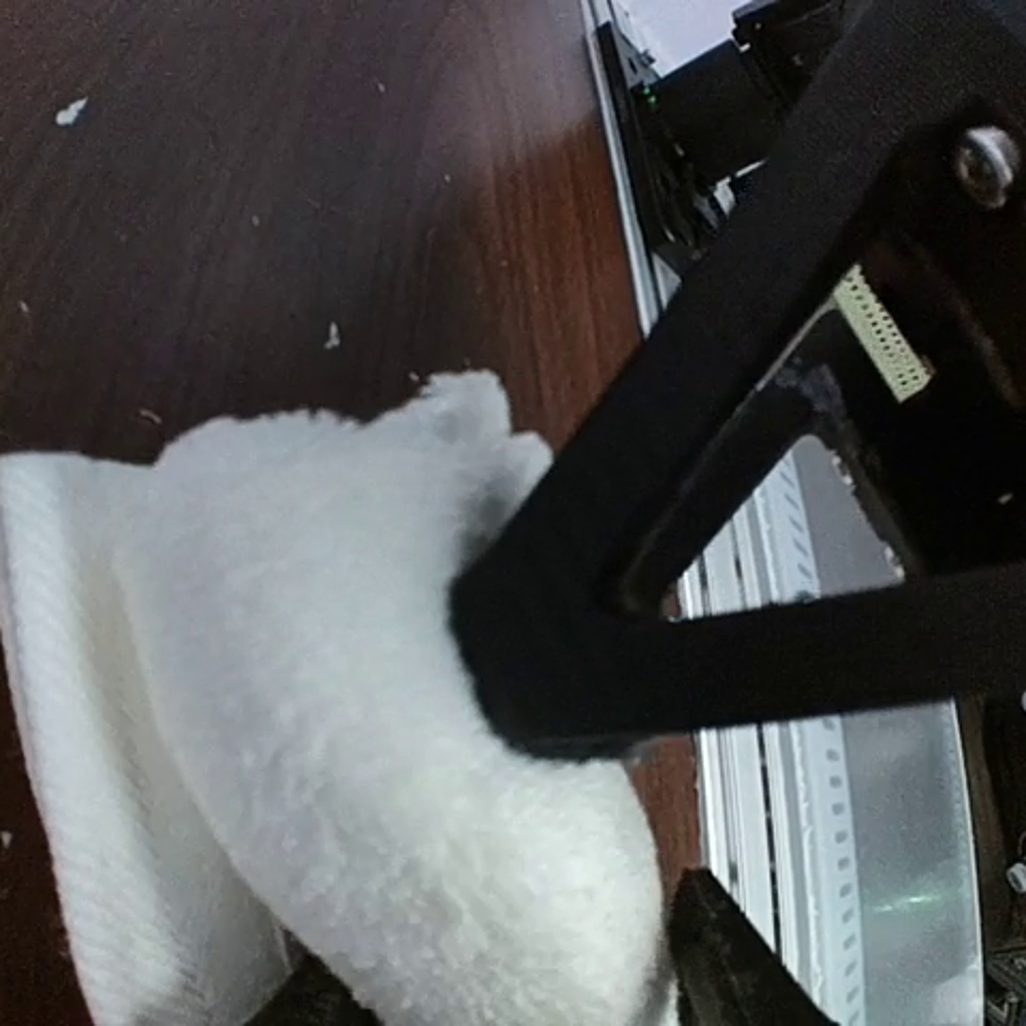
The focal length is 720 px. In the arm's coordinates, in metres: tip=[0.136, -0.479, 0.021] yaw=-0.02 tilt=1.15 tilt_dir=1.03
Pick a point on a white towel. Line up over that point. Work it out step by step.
White towel: pixel (244, 700)
Going straight down, the gripper lands at: (441, 901)
Offset right in the image: about -0.051 m
Offset up in the image: about 0.019 m
Image right, in the arm's axes = (cos(yaw), sin(yaw)) = (cos(-0.02), sin(-0.02)) = (1.000, -0.020)
Image up, in the arm's axes = (-sin(yaw), cos(yaw)) = (0.020, 1.000)
Move = offset right * image right + offset up * image up = -0.051 * (1.000, -0.020) + 0.019 * (0.020, 1.000) = (-0.051, 0.020) m
Goal = tip + move = (0.136, -0.479) + (-0.051, 0.020) = (0.085, -0.459) m
Length of the move = sqrt((-0.051)^2 + 0.020^2) = 0.055 m
Lined up before the move (within 0.02 m)? 0.055 >= 0.02, so no
